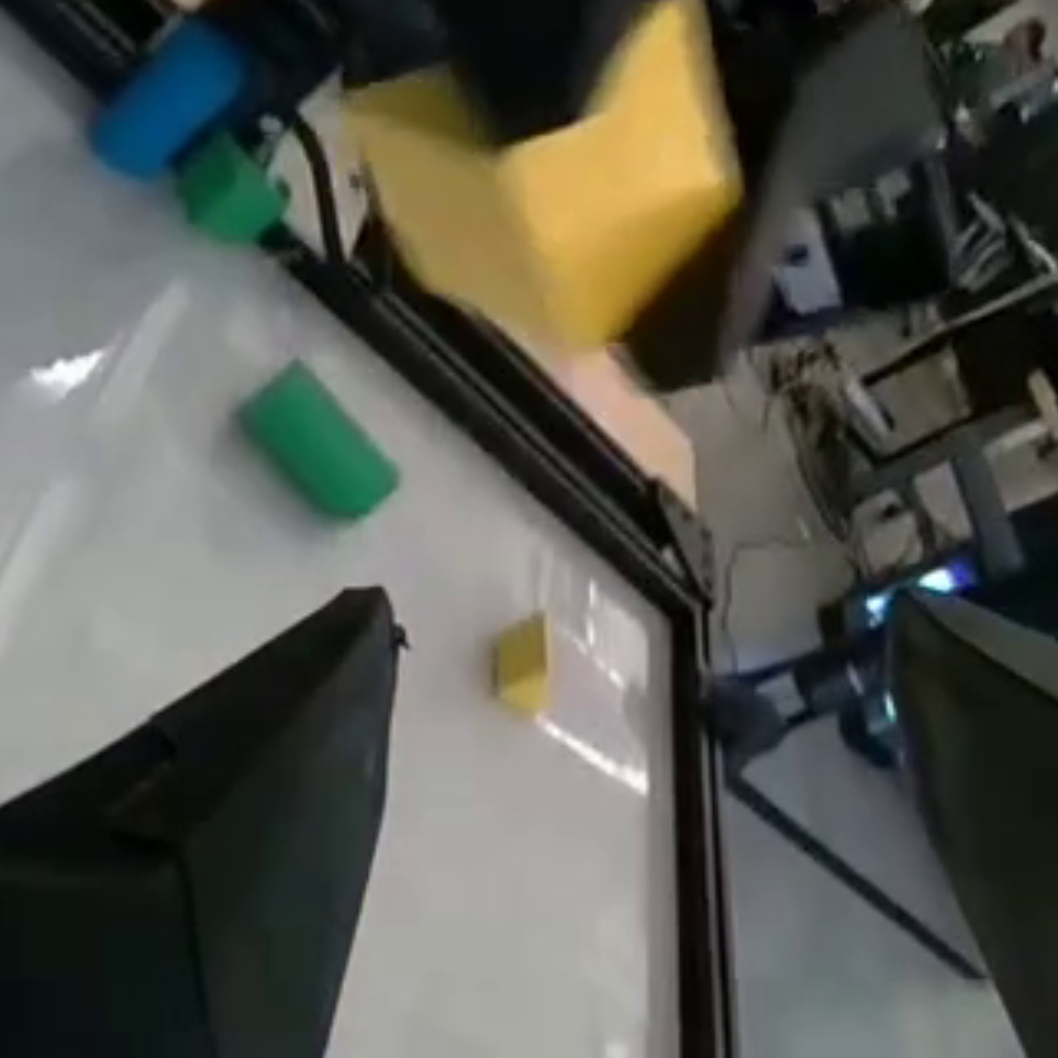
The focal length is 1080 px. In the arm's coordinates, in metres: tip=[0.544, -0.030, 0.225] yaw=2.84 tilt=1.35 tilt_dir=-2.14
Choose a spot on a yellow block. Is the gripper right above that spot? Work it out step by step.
Yellow block: pixel (545, 229)
Spot straight below the gripper: left of the image
Gap right in the image ≈ -0.027 m (as if seen from straight overhead; perspective puts the point's pixel right of the landing spot)
Gap up in the image ≈ 0.036 m
Image right, in the arm's axes = (cos(yaw), sin(yaw)) = (cos(2.84), sin(2.84)) = (-0.955, 0.297)
Image up, in the arm's axes = (-sin(yaw), cos(yaw)) = (-0.297, -0.955)
Move = gap right * image right + gap up * image up = -0.027 * (-0.955, 0.297) + 0.036 * (-0.297, -0.955) = (0.015, -0.042) m
New position = tip + move = (0.544, -0.030) + (0.015, -0.042) = (0.559, -0.072) m
Distance to move = sqrt(0.015^2 + (-0.042)^2) = 0.045 m
Lined up (within 0.02 m)? 0.045 >= 0.02, so no
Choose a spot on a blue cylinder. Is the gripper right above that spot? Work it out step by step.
Blue cylinder: pixel (179, 90)
Spot straight below the gripper: left of the image
Gap right in the image ≈ -0.038 m (as if seen from straight overhead; perspective puts the point's pixel right of the landing spot)
Gap up in the image ≈ 0.333 m
Image right, in the arm's axes = (cos(yaw), sin(yaw)) = (cos(2.84), sin(2.84)) = (-0.955, 0.297)
Image up, in the arm's axes = (-sin(yaw), cos(yaw)) = (-0.297, -0.955)
Move = gap right * image right + gap up * image up = -0.038 * (-0.955, 0.297) + 0.333 * (-0.297, -0.955) = (-0.063, -0.329) m
New position = tip + move = (0.544, -0.030) + (-0.063, -0.329) = (0.481, -0.359) m
Distance to move = sqrt((-0.063)^2 + (-0.329)^2) = 0.335 m
Lined up (within 0.02 m)? 0.335 >= 0.02, so no
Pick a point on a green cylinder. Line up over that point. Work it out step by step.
Green cylinder: pixel (334, 466)
Spot straight below the gripper: left of the image
Gap right in the image ≈ 0.085 m
Gap up in the image ≈ 0.241 m
Image right, in the arm's axes = (cos(yaw), sin(yaw)) = (cos(2.84), sin(2.84)) = (-0.955, 0.297)
Image up, in the arm's axes = (-sin(yaw), cos(yaw)) = (-0.297, -0.955)
Move = gap right * image right + gap up * image up = 0.085 * (-0.955, 0.297) + 0.241 * (-0.297, -0.955) = (-0.153, -0.205) m
New position = tip + move = (0.544, -0.030) + (-0.153, -0.205) = (0.391, -0.235) m
Distance to move = sqrt((-0.153)^2 + (-0.205)^2) = 0.256 m
Lined up before the move (within 0.02 m)? 0.256 >= 0.02, so no
